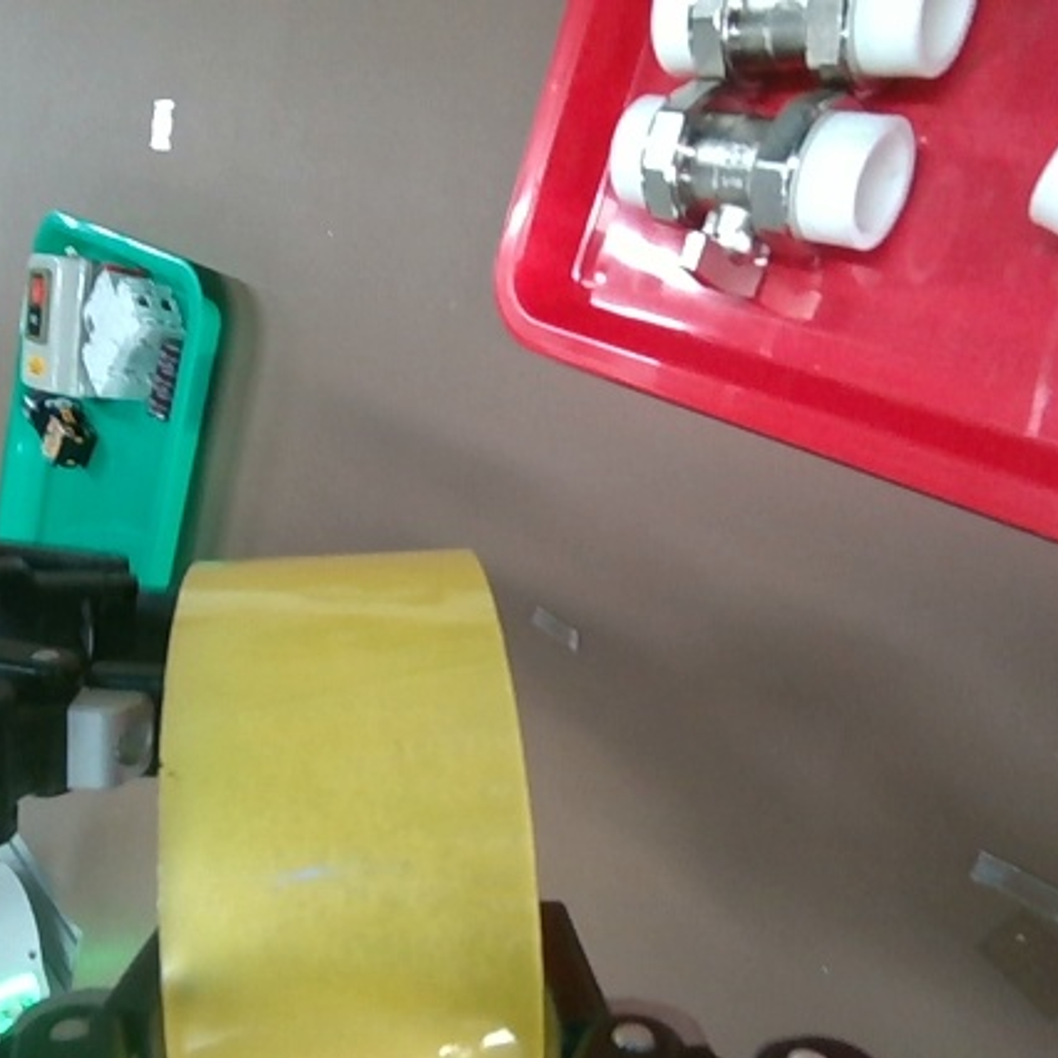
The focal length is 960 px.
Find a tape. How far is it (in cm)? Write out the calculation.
Location: (351, 932)
Endpoints: (163, 885), (532, 866)
Span in the image = sqrt((532 - 163)^2 + (885 - 866)^2) = 369 px
Physical span: about 4.8 cm
Depth = focal length * physical span / span in the image = 960 * 4.8 / 369 = 12.5 cm
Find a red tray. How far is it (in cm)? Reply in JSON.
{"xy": [952, 361], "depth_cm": 32.5}
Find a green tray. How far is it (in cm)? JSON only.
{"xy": [125, 502], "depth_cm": 72.1}
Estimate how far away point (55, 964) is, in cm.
85.8
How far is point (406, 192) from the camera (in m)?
0.507
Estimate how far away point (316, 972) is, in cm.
12.1
